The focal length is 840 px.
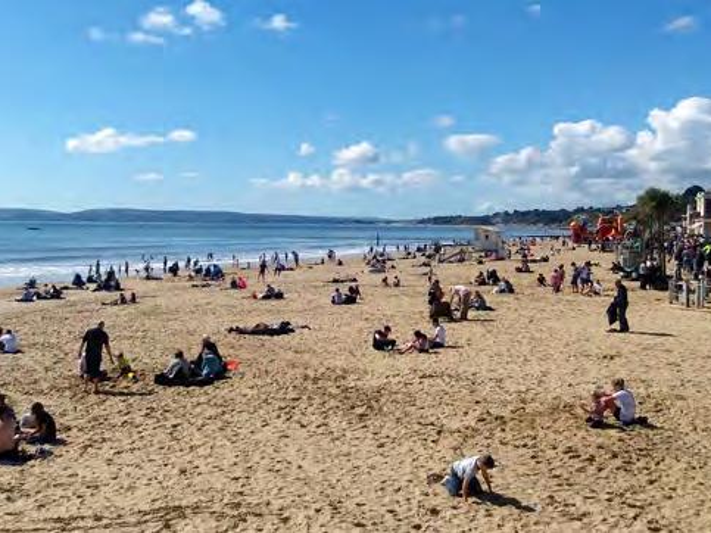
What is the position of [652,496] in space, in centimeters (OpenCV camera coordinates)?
(289, 224, 831)

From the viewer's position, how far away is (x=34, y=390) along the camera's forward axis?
13543mm

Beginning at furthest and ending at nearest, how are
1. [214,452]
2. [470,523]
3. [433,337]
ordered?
1. [433,337]
2. [214,452]
3. [470,523]

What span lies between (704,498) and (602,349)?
8324 mm

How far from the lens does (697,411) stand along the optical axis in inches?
454

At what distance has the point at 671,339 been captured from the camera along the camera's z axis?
57.1 feet

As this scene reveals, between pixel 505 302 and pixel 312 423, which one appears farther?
pixel 505 302

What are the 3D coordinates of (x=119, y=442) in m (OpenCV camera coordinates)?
(-2.98, 2.23, 10.44)

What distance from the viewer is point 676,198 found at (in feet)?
141

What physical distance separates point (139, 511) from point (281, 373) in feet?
22.3

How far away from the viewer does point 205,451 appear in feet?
32.9

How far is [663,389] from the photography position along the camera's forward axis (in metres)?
12.9

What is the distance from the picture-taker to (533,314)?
73.2 feet

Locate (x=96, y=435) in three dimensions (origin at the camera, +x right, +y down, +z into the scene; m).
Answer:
(-3.39, 2.21, 10.79)

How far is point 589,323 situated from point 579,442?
10.7m

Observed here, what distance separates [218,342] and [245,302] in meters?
9.34

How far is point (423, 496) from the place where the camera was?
8.36 meters

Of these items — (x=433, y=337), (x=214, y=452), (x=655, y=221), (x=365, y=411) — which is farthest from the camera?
(x=655, y=221)

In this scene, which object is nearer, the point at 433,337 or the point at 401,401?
the point at 401,401

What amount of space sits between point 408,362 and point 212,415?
479cm

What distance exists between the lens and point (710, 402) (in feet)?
39.4

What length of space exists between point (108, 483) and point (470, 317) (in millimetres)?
14202

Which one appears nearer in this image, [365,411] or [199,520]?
[199,520]
